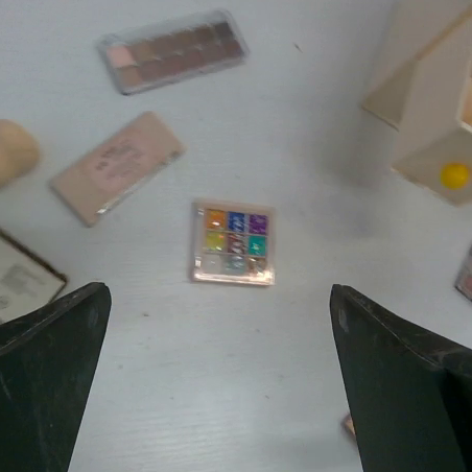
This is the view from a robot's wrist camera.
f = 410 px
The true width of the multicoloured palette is 7.3 cm.
